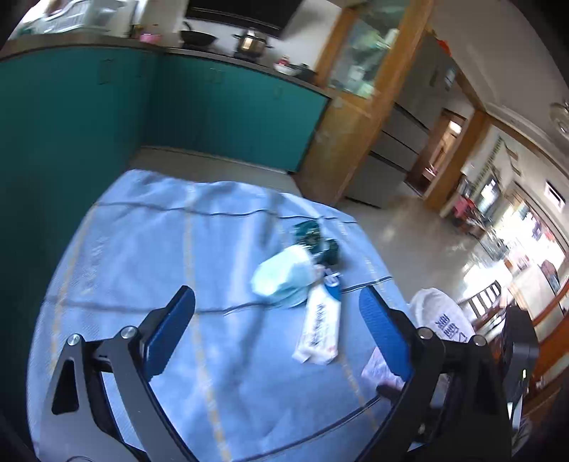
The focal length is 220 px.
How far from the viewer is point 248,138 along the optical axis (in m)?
1.558

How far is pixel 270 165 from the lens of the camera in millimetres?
1758

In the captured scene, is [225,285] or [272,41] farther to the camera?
[272,41]

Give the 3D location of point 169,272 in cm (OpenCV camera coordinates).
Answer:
(-12.2, 5.1, 22.7)

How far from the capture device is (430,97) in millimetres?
1311

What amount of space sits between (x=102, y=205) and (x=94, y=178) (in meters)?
0.738

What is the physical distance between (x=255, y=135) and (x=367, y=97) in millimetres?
866

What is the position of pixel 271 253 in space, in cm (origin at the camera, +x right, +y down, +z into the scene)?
(-0.6, 3.6, 31.0)

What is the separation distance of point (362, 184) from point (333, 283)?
1.797 meters

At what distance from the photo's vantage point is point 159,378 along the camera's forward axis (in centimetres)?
13.6

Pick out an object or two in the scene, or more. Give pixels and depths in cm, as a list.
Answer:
- worktop (142,248): 23.4 cm
- medicine box (320,323): 21.9 cm

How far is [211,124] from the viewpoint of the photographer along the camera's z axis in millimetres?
1422

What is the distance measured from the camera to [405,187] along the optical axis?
3.819 m

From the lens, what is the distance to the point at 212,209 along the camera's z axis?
33.9 centimetres

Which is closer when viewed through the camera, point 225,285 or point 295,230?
point 225,285

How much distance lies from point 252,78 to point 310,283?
59.43 inches

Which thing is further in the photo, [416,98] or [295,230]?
[416,98]

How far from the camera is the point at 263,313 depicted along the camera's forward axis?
9.18 inches
